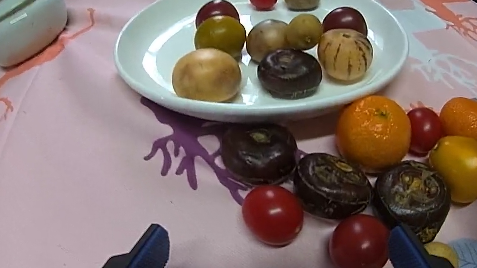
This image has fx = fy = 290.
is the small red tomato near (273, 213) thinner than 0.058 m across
yes

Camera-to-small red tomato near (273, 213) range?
about 0.13 m

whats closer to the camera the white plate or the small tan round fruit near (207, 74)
the small tan round fruit

